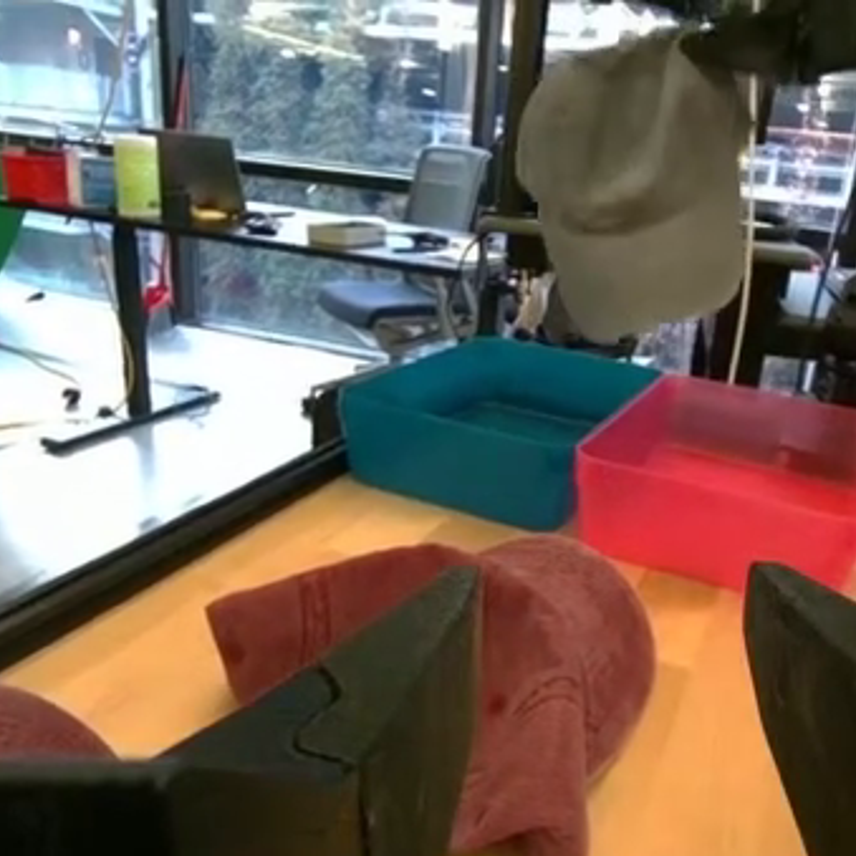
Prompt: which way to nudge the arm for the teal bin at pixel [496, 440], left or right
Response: left

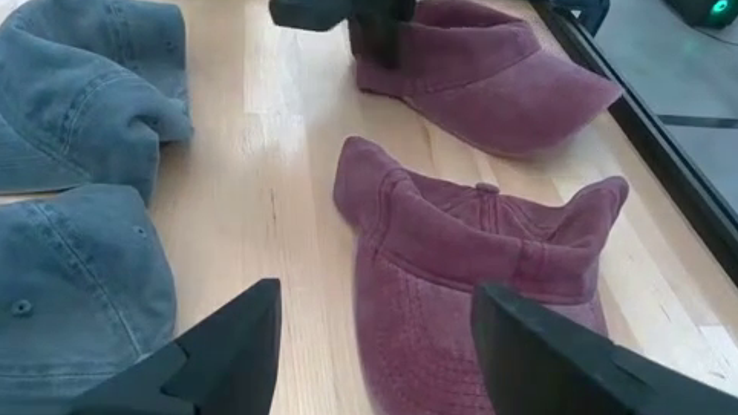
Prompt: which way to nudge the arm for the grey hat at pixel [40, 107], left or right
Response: left

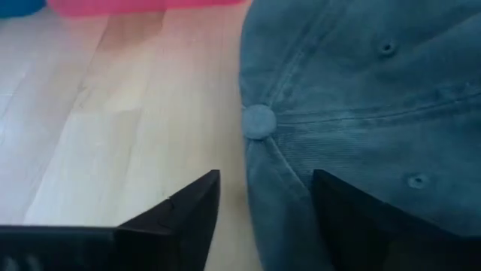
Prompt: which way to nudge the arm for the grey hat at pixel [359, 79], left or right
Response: right

